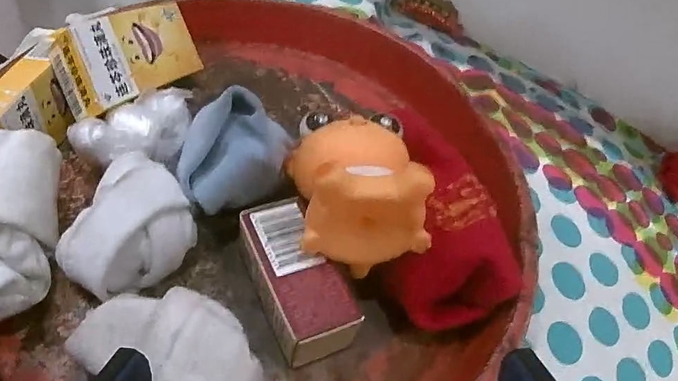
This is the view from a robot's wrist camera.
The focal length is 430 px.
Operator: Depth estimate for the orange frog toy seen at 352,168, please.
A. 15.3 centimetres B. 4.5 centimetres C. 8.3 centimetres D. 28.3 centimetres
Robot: A
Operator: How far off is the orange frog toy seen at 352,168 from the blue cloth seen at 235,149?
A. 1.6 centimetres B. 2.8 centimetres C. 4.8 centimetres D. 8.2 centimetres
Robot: C
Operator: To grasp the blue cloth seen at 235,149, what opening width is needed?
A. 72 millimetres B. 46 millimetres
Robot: B
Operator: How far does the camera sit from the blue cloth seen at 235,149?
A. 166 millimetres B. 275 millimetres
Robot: A
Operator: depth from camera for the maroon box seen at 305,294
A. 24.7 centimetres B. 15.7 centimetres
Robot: B
